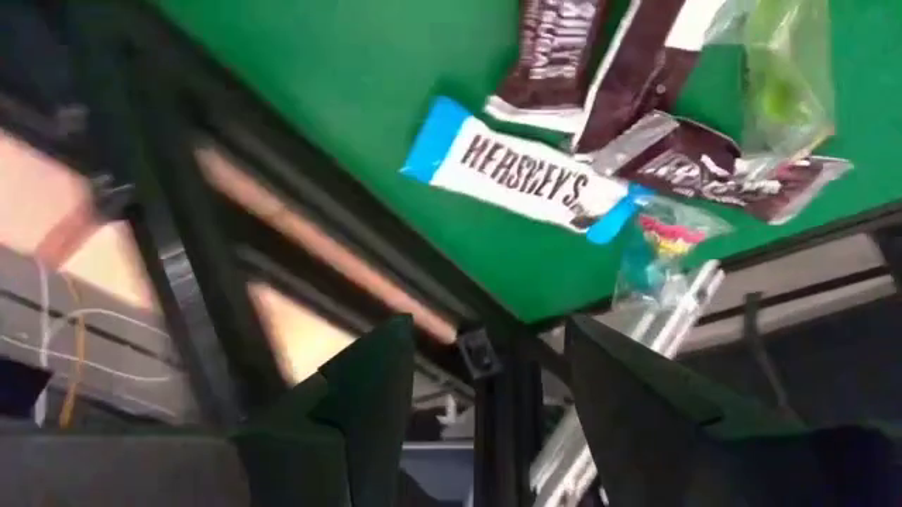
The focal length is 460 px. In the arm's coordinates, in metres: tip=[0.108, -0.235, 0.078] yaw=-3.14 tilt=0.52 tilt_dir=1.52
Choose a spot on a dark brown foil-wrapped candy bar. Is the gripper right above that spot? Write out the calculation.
Dark brown foil-wrapped candy bar: pixel (663, 30)
Where the gripper would land: (489, 123)
Error right in the image ≈ 0.050 m
Error up in the image ≈ 0.037 m
Image right, in the arm's axes = (cos(yaw), sin(yaw)) = (cos(-3.14), sin(-3.14)) = (-1.000, -0.002)
Image up, in the arm's axes = (-sin(yaw), cos(yaw)) = (0.002, -1.000)
Move = error right × image right + error up × image up = 0.050 × (-1.000, -0.002) + 0.037 × (0.002, -1.000) = (-0.050, -0.037) m
Target = tip + move = (0.108, -0.235) + (-0.050, -0.037) = (0.058, -0.272) m
Distance to move = √((-0.050)² + (-0.037)²) = 0.062 m
Lined up (within 0.02 m)? 0.062 ≥ 0.02, so no
